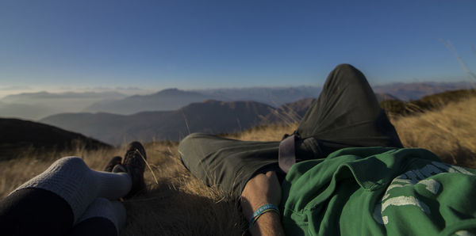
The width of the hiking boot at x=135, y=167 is 118 mm.
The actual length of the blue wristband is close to 85 mm.
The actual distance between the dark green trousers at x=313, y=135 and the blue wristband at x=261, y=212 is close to 477 mm.
